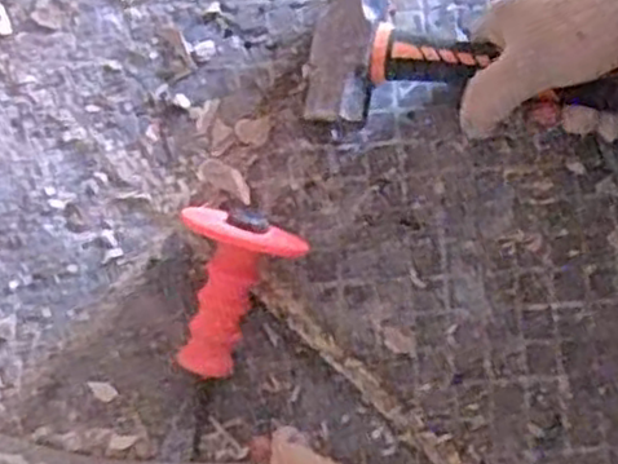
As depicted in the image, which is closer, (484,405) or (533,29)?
(533,29)

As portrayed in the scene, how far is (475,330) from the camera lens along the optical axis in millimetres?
572

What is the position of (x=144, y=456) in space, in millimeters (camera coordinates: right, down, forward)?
(-102, 139, 570)

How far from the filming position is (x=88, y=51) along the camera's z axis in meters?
0.610

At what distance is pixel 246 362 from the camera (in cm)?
57.8

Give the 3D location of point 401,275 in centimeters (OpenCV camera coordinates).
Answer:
(6.0, 2.9, 58.1)

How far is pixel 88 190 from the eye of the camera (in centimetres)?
60.0

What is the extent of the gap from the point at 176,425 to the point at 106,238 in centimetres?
12.9

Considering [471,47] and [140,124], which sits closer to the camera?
[471,47]

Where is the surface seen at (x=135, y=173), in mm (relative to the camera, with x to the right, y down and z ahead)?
(-115, -39, 599)

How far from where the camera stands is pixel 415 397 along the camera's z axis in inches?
22.46

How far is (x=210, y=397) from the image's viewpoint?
57.6cm

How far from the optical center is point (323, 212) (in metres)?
0.588

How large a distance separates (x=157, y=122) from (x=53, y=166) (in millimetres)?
74

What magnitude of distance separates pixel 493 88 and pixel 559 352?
0.577 feet

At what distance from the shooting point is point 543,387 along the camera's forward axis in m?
0.565

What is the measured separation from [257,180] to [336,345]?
4.71 inches

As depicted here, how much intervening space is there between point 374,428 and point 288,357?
0.070 meters

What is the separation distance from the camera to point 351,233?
1.926ft

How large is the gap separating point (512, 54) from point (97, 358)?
323 mm
